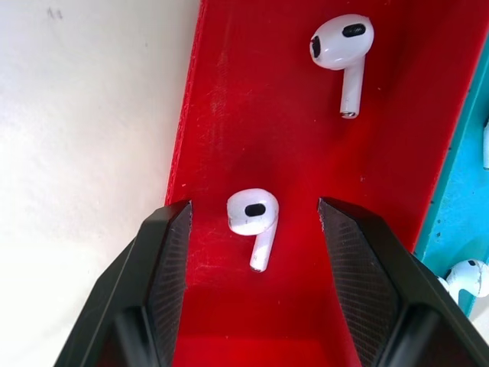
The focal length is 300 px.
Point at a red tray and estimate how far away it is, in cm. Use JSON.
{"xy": [262, 125], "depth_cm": 11.2}
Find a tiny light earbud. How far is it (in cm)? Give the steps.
Position in the image: (469, 275)
Endpoints: (464, 260), (472, 295)
Apparent span = √((472 − 464)² + (295 − 260)²) = 36 px
Real span ≈ 1.6 cm
Depth = focal length × real span / apparent span = 300 × 1.6 / 36 = 13.3 cm
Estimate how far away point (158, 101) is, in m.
0.105
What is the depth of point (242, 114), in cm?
11.0
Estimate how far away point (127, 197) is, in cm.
11.0
